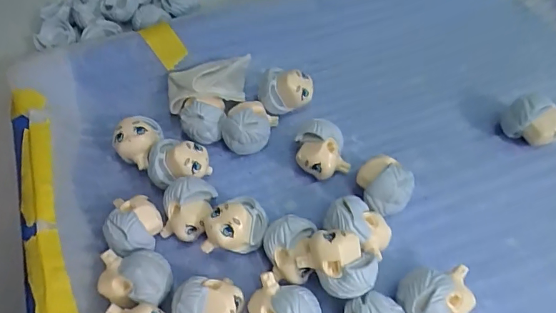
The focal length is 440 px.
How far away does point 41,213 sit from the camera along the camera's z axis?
18.4cm

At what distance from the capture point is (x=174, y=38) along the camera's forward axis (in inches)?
9.24

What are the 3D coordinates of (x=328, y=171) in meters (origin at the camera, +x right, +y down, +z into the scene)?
(0.024, 0.007, 0.208)

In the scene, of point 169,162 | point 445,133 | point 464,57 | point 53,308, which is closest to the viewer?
point 53,308

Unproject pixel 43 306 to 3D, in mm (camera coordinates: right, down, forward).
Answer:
(-88, 56, 167)

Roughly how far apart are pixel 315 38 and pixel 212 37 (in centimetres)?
5.9

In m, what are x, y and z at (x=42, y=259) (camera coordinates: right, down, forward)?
(-0.093, 0.040, 0.175)

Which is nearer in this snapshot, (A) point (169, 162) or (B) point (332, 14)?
(A) point (169, 162)

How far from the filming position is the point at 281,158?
224 millimetres

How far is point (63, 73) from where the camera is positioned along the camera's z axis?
0.231 meters

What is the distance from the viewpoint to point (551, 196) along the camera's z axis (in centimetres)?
20.8

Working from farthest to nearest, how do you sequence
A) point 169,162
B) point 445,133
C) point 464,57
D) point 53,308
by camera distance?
point 464,57
point 445,133
point 169,162
point 53,308

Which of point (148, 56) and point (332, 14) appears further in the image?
point (332, 14)

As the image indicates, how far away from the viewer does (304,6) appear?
0.277m

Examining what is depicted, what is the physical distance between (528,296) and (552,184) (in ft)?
0.192

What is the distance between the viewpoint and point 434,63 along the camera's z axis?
0.843ft

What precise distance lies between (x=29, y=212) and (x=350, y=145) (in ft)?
0.491

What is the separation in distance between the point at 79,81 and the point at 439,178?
7.40 inches

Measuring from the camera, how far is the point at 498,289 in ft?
0.611

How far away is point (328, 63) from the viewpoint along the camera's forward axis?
256 millimetres

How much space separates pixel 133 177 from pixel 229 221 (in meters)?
0.068

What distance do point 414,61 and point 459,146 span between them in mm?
63

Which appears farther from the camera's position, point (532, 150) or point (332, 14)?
point (332, 14)
